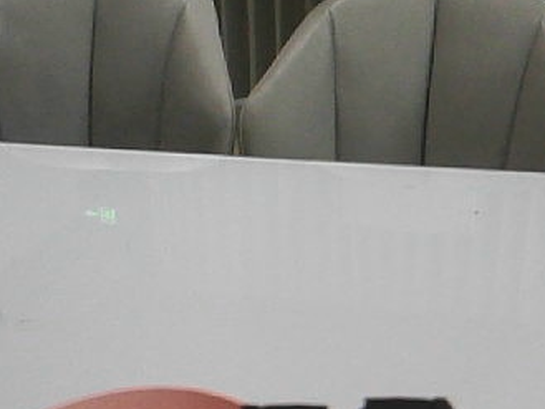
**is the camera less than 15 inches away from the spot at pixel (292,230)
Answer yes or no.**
no

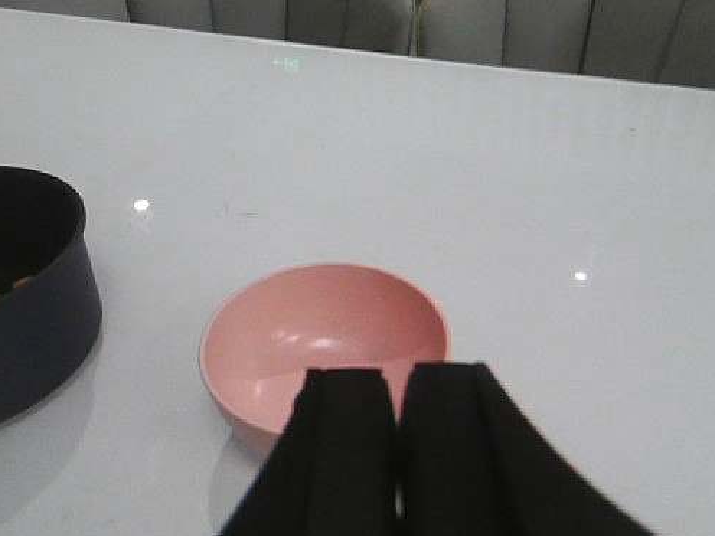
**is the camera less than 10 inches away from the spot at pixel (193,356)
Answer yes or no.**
no

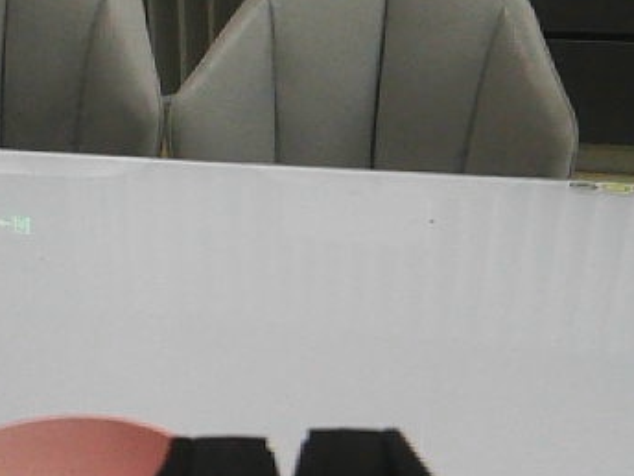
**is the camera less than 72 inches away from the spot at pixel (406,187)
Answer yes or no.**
yes

